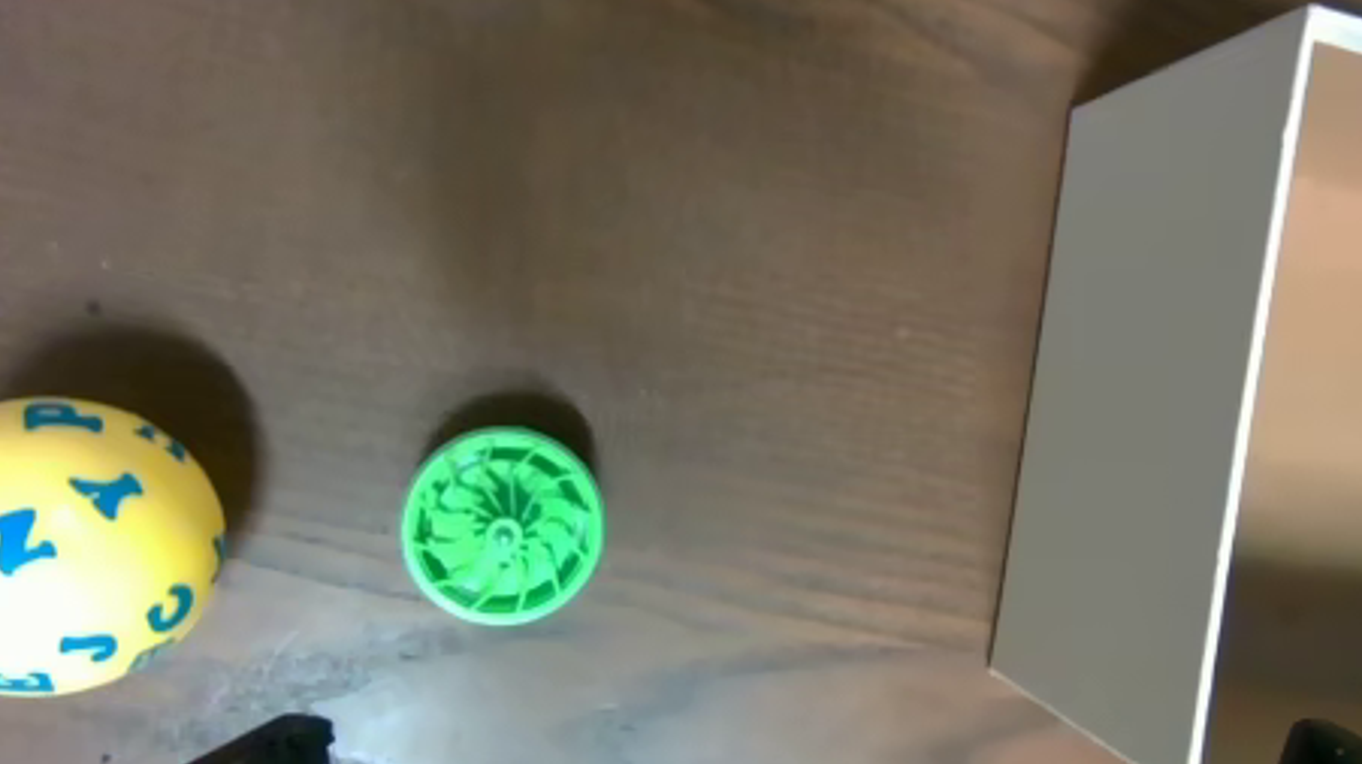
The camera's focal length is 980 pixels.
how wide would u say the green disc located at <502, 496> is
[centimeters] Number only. 5.0
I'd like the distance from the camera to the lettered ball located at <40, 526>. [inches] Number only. 7.6
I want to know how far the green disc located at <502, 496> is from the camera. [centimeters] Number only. 25.3
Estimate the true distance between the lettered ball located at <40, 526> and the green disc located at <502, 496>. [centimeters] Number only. 9.6
